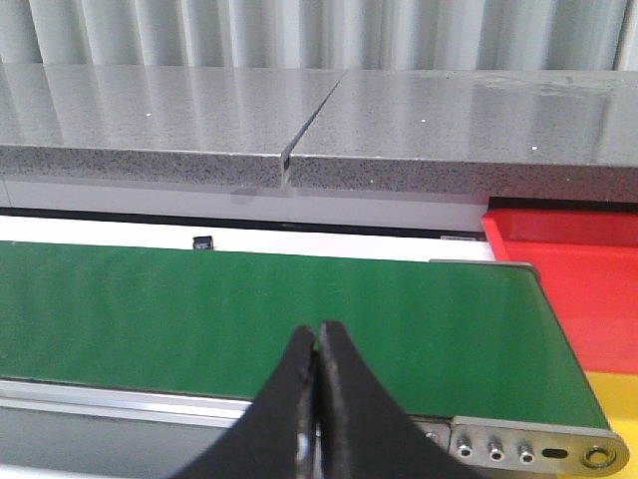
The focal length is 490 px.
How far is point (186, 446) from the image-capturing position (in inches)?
10.79

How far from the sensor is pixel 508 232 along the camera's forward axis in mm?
538

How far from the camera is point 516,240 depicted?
54.1 cm

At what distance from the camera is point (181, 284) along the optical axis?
35.1cm

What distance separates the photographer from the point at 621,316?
0.423 meters

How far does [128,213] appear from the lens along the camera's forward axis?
608 millimetres

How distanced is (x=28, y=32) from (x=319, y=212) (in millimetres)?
1060

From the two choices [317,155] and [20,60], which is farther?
[20,60]

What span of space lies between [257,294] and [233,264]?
0.046m

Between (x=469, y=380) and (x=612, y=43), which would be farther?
(x=612, y=43)

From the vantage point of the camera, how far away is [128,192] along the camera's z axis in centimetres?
59.1

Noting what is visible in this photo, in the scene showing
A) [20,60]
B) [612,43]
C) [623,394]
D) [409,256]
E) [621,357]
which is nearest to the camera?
[623,394]

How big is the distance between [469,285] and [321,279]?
0.340ft

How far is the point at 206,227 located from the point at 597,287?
41.9 centimetres

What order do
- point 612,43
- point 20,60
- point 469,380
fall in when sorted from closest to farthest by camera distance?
point 469,380 → point 612,43 → point 20,60

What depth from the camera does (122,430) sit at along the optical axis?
0.902 ft

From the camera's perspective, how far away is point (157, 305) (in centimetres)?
32.9

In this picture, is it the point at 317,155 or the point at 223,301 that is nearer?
the point at 223,301

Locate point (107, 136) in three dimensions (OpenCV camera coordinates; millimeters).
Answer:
(-255, -112, 605)

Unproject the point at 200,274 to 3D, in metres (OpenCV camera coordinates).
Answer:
(-0.084, 0.034, 0.362)

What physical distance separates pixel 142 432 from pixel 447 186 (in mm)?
373

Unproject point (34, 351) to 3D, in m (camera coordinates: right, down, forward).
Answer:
(-0.165, 0.072, 0.290)

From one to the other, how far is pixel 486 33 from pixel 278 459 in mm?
1118
